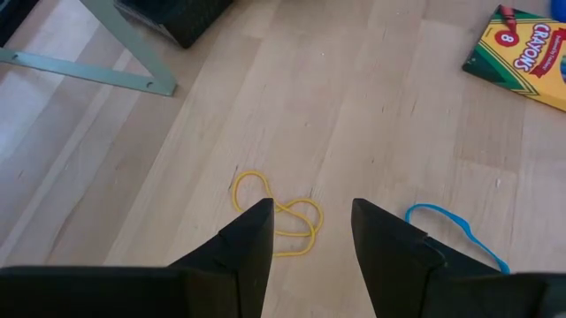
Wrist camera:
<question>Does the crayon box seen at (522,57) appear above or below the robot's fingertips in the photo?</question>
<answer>Above</answer>
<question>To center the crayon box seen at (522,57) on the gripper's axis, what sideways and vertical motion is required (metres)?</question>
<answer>Right 0.181 m, up 0.056 m</answer>
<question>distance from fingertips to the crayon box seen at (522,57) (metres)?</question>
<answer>Approximately 0.241 m</answer>
